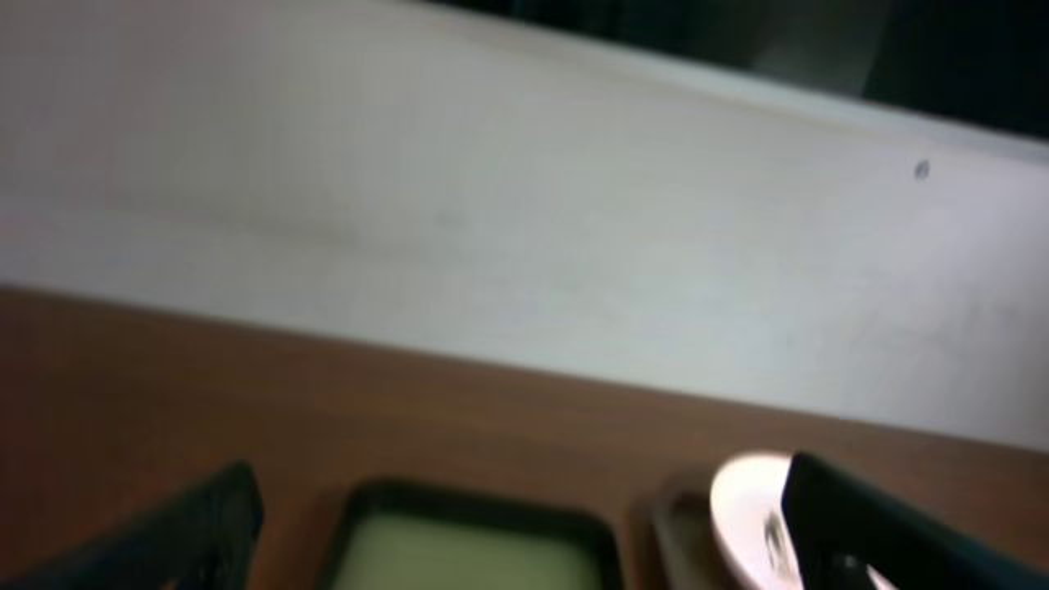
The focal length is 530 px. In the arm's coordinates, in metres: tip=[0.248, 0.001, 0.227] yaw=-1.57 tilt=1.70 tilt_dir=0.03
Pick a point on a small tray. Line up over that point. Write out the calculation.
Small tray: pixel (431, 538)
Where the gripper would land: below the picture
Error right in the picture ≈ -0.018 m
Error up in the picture ≈ 0.229 m
Picture right, in the arm's axes = (cos(yaw), sin(yaw)) = (cos(-1.57), sin(-1.57)) = (0.001, -1.000)
Picture up, in the arm's axes = (-sin(yaw), cos(yaw)) = (1.000, 0.001)
Move = error right × picture right + error up × picture up = -0.018 × (0.001, -1.000) + 0.229 × (1.000, 0.001) = (0.229, 0.018) m
Goal = tip + move = (0.248, 0.001) + (0.229, 0.018) = (0.477, 0.019) m
Distance to move = √(0.229² + 0.018²) = 0.230 m
Lined up before the move (within 0.02 m)? 0.230 ≥ 0.02, so no
